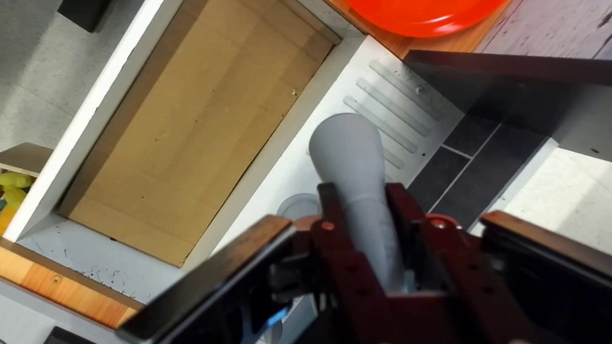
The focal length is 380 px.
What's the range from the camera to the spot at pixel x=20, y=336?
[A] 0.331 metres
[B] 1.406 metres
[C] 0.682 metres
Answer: A
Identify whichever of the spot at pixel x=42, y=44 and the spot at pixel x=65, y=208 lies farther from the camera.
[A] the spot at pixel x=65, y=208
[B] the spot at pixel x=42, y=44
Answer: B
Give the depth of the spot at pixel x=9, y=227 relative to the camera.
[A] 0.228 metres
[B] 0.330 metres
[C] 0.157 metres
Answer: B
